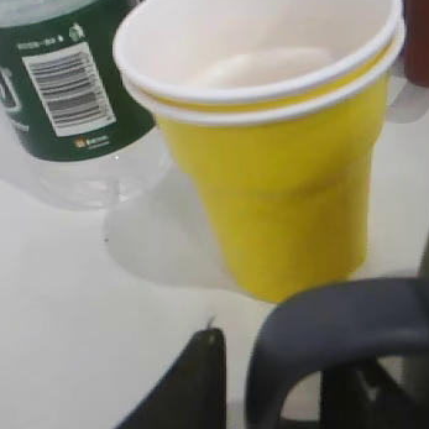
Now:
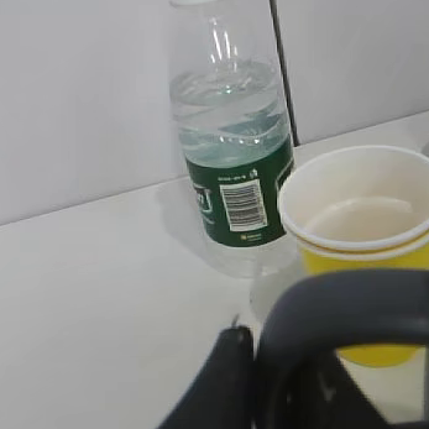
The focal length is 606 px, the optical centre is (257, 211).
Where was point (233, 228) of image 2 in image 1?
[59, 130]
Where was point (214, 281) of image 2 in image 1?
[49, 221]
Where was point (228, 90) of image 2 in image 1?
out of view
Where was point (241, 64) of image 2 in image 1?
out of view
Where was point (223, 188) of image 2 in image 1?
[29, 63]
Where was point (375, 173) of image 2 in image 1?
[270, 7]
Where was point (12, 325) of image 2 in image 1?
out of view
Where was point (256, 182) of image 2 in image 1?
[83, 48]
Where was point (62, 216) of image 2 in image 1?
out of view
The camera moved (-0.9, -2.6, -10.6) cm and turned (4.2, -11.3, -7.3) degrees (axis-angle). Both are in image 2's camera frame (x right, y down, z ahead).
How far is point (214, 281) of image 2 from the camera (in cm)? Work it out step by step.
Match in image 1: (49, 221)
Lens distortion: small
Without the rotation = (49, 221) rotated by (-4.2, 11.3, 7.3) degrees = (173, 246)
Parallax in x = 173 − 214 = -41 px
Pixels from centre = 173 − 257 = -84 px
Depth = (focal length × move right − pixels from centre × move ahead) ÷ parallax = (606 × (-0.9) − (-84) × (-10.6)) ÷ (-41) = (-545.4 − 890.4) ÷ (-41) = -1435.8 ÷ (-41) = 35.0 cm
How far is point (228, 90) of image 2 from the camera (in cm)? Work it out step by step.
Match in image 1: out of view, so can't triangulate
Estimated depth ≈ 29.4 cm
